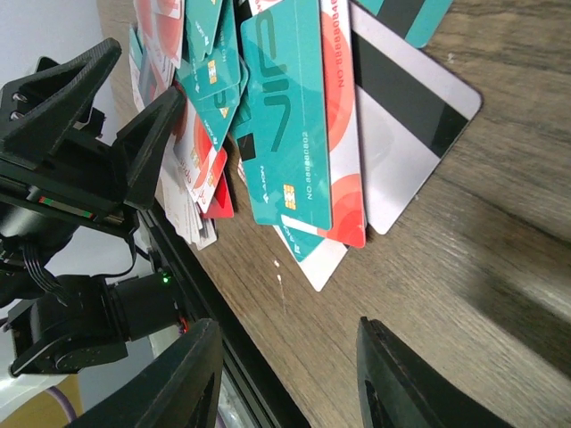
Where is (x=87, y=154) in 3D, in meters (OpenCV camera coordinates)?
(-0.132, -0.040, 0.232)

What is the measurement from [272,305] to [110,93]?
47.0cm

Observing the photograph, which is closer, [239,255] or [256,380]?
[239,255]

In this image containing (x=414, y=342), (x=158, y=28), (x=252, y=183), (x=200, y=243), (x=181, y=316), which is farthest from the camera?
(x=181, y=316)

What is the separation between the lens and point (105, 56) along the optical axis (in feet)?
0.591

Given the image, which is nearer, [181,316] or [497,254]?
[497,254]

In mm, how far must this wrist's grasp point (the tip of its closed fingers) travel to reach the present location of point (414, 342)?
52

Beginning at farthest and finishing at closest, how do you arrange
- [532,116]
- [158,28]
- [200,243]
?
[200,243]
[158,28]
[532,116]

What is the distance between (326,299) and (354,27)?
11.1 centimetres

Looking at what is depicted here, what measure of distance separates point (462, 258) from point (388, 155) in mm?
37

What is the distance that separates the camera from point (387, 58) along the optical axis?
0.328ft

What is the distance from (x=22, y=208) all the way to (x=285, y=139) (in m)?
0.167

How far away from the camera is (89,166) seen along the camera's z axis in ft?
0.741

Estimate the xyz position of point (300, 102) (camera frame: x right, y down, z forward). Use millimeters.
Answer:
(6, -43, 134)

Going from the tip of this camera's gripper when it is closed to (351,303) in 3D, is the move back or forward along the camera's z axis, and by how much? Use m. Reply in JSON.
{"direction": "forward", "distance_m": 0.049}

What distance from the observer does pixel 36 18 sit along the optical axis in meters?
0.441

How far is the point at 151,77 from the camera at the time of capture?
0.265m

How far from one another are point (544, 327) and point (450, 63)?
6.8cm

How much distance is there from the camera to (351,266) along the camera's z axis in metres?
0.139

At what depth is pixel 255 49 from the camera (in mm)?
149

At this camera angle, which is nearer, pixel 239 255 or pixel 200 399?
pixel 200 399

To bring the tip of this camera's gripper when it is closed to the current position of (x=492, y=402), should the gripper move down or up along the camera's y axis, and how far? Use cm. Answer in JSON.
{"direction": "down", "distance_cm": 2.0}

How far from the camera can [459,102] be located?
8.6cm

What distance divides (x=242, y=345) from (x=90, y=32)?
46.9 cm

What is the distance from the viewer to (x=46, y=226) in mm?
215

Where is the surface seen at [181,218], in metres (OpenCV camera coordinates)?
(-0.083, 0.004, 0.284)

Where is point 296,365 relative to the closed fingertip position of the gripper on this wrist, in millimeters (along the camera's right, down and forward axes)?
(6, 54, 109)
